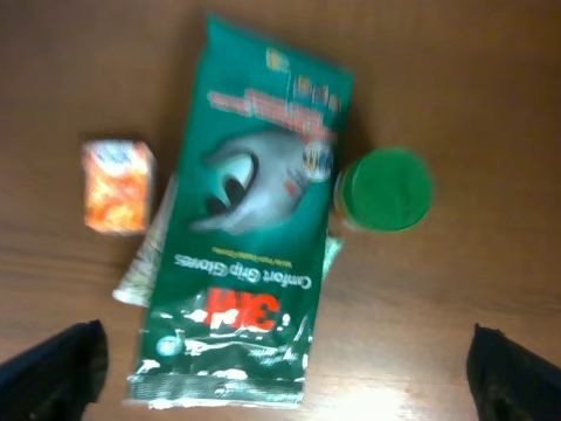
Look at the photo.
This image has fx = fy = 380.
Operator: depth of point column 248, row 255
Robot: 29.6 cm
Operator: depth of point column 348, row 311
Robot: 37.0 cm
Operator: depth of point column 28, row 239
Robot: 33.8 cm
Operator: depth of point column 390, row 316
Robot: 37.5 cm
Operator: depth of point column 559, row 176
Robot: 39.9 cm
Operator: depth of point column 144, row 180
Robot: 32.2 cm
